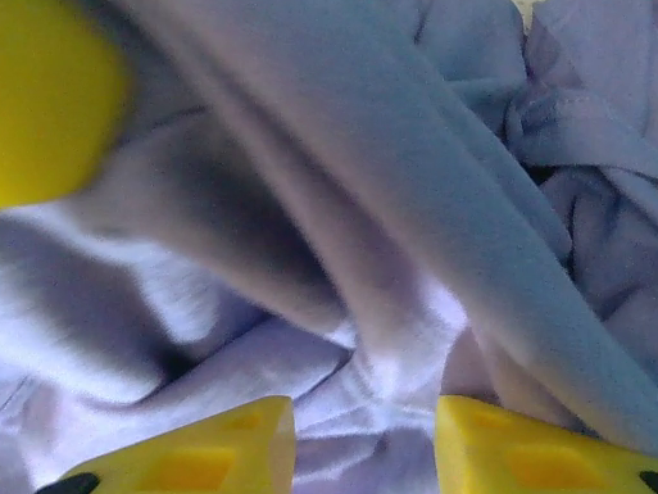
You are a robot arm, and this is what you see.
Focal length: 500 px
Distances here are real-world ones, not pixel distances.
The spot at [221, 418] and the spot at [558, 421] are 0.05 metres apart.
Between the spot at [558, 421] and the spot at [576, 44], the object deeper in the scene is the spot at [576, 44].
Of the spot at [597, 136] and the spot at [575, 384], the more distant from the viewpoint is the spot at [597, 136].
